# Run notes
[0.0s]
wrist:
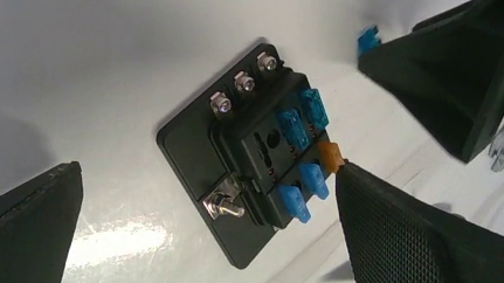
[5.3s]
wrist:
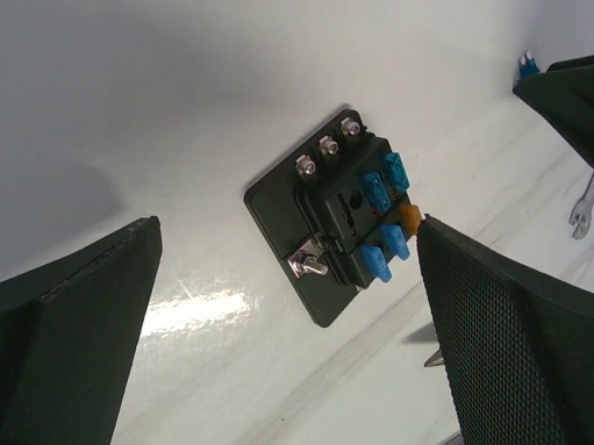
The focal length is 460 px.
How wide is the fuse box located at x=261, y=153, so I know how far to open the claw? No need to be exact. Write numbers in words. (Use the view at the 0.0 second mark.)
Seven centimetres.

